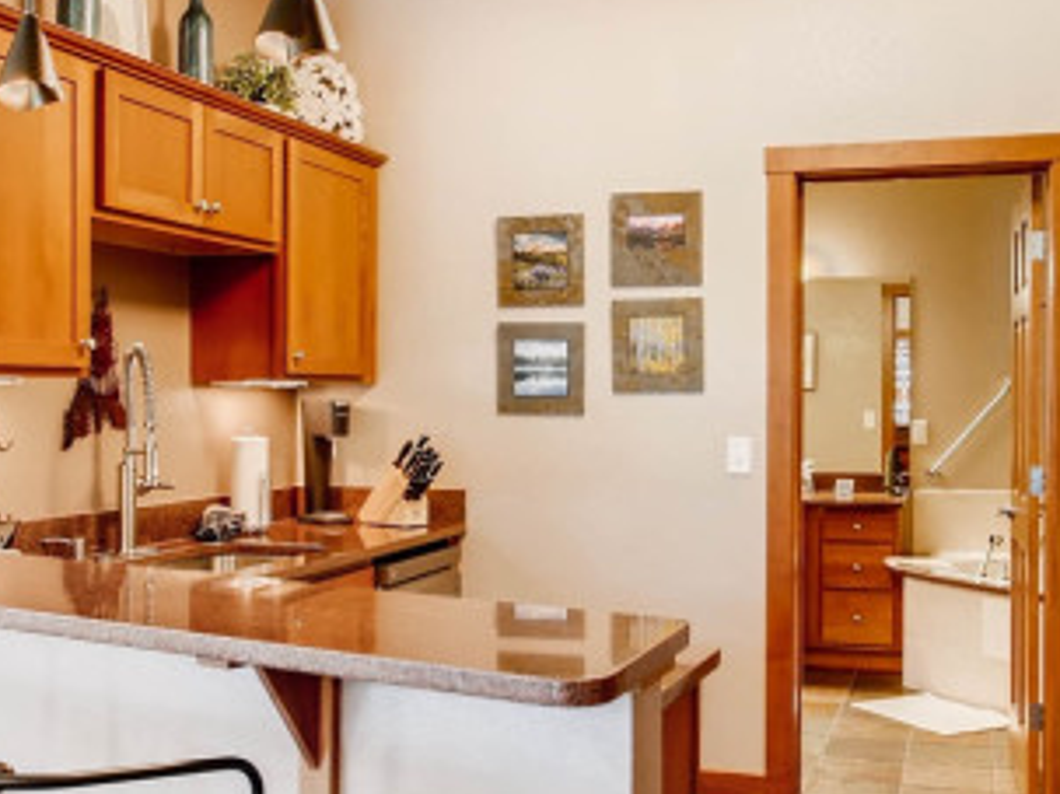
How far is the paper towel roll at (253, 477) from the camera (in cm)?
418.2
